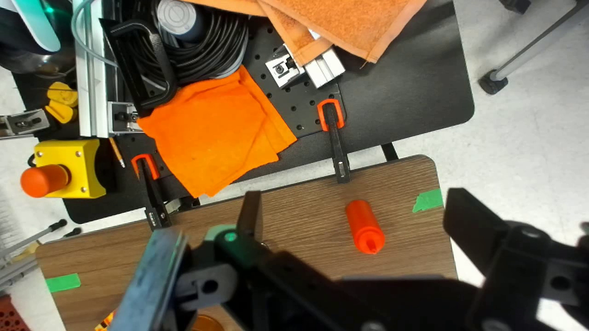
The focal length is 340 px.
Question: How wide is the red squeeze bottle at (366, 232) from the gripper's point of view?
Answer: The red squeeze bottle at (366, 232) measures 3 centimetres across.

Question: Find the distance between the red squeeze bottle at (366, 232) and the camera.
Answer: The distance from the camera to the red squeeze bottle at (366, 232) is 38 centimetres.

